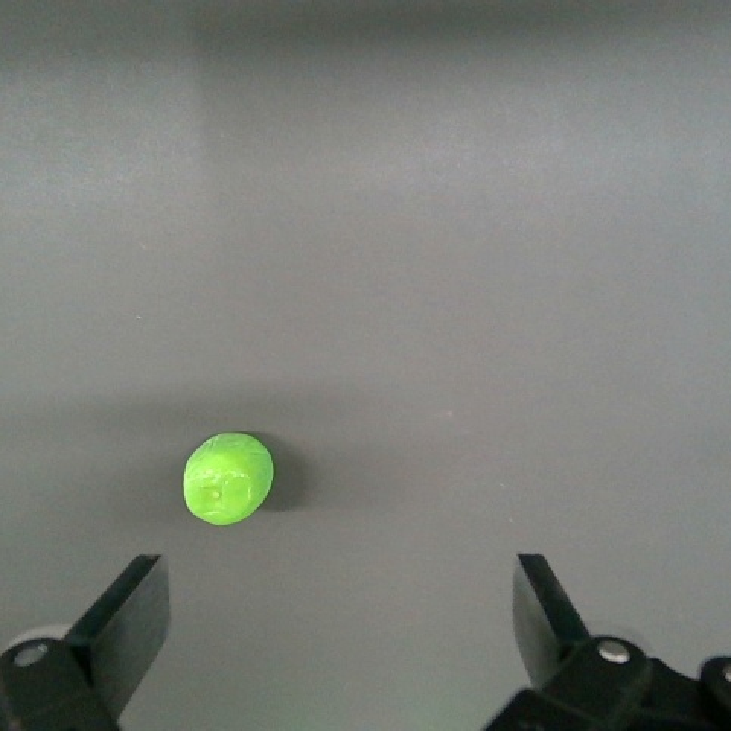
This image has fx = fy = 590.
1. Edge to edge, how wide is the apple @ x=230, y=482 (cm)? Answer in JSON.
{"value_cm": 8.4}
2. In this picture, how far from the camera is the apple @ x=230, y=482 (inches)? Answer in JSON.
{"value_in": 19.2}
